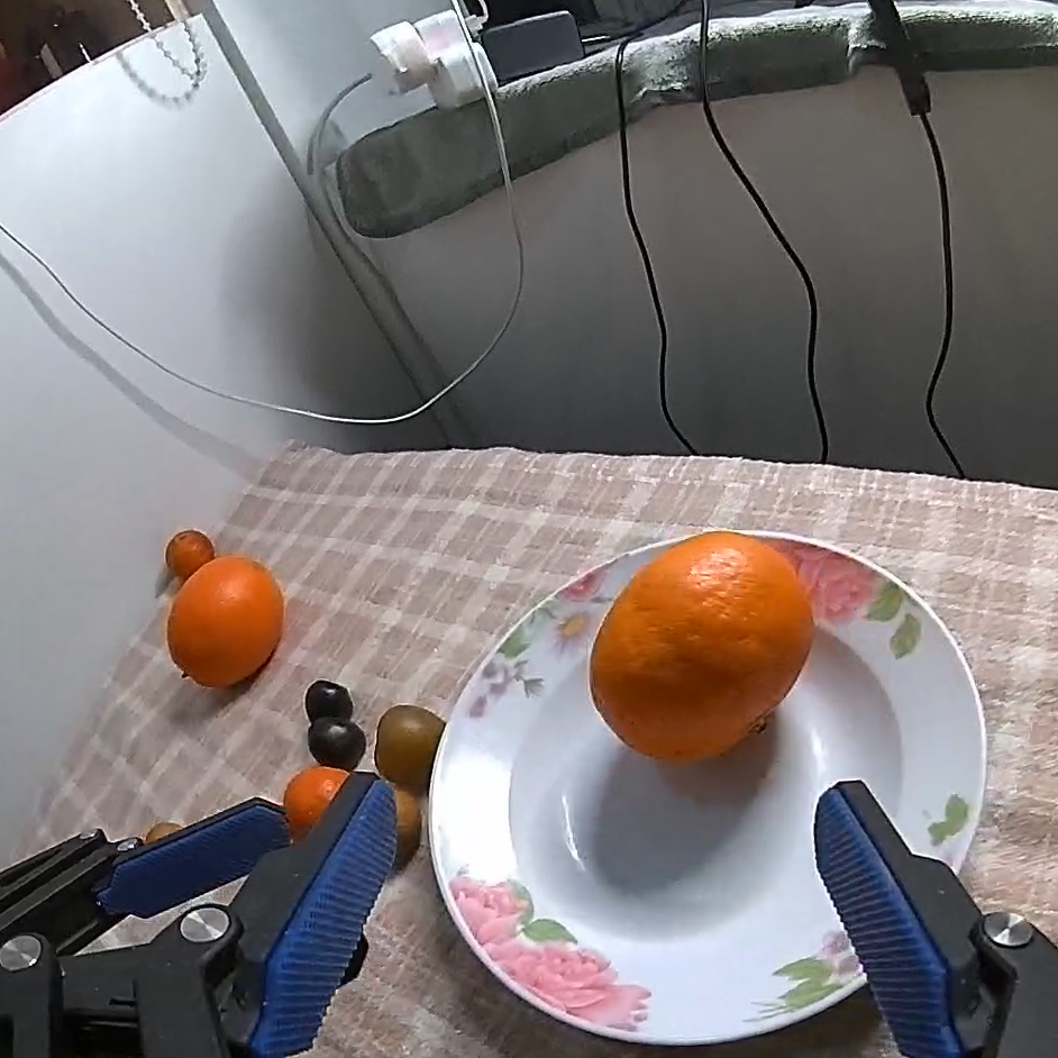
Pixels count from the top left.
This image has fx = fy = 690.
Q: how wide would u say the big orange at <698, 650> is
Give it in inches. No need to be exact. Tell me briefly.
A: Close to 3 inches.
Q: Estimate the real-world distance between the big orange at <698, 650> and the floral white plate at <641, 899>. Give it in inches. No need to be exact. Tell me briefly.
A: Looks like 3 inches.
Q: What distance is the big orange at <698, 650> from the camera at in inches? No need to be exact. Tell me briefly.
A: Looks like 7 inches.
